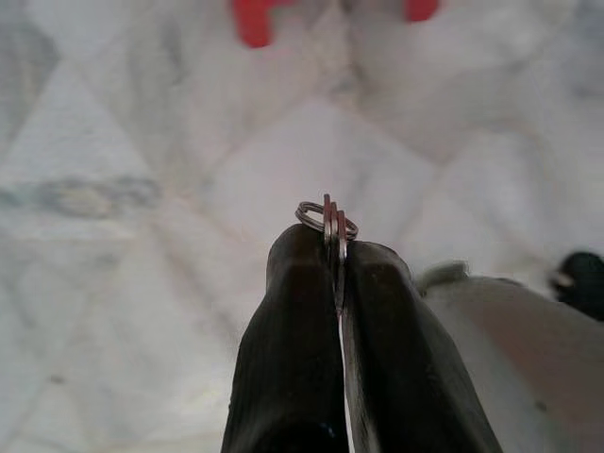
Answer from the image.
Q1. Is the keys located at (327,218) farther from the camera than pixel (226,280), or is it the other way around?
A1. Pixel (226,280).

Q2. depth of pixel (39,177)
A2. 77.4 cm.

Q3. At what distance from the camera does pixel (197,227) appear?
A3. 68.3 cm.

